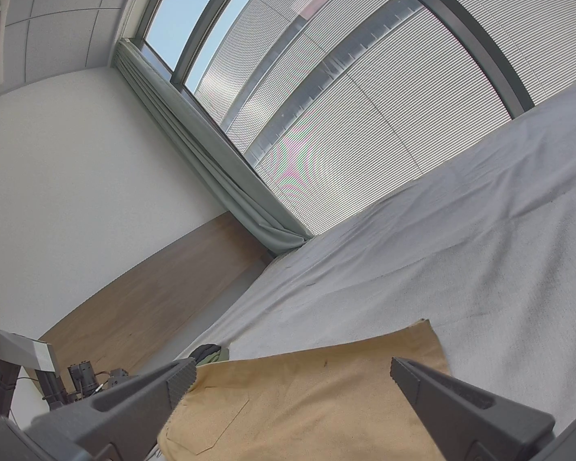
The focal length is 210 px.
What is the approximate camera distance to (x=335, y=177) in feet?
3.696

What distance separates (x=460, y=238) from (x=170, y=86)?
5.892 ft

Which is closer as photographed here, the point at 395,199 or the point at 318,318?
the point at 318,318

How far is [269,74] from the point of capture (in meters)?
1.090

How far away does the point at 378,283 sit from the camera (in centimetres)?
34.0

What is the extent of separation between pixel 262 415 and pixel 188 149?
4.993ft

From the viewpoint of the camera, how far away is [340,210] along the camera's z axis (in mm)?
1184

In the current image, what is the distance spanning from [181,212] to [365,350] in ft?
4.305

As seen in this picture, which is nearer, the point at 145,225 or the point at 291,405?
the point at 291,405

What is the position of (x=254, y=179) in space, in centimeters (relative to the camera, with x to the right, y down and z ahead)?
(-20.0, -30.7, 126.2)

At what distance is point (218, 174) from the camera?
1.280 m

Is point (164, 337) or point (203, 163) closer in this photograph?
point (164, 337)

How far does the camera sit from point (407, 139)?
35.11 inches

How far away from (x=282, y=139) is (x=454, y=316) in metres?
1.212

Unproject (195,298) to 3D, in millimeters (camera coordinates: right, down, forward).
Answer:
(-488, 349, 1012)

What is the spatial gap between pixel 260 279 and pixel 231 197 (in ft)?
1.831

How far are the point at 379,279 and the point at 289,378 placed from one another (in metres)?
0.226

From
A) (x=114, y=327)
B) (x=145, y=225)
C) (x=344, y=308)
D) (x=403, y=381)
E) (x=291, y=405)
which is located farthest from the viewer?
(x=145, y=225)

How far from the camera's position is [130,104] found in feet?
4.453

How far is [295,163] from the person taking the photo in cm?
120.3

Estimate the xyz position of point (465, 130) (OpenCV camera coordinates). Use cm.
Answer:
(80.3, -48.0, 74.2)

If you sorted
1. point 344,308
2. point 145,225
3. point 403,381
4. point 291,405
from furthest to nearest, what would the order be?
1. point 145,225
2. point 344,308
3. point 291,405
4. point 403,381

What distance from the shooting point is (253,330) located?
53.2 cm
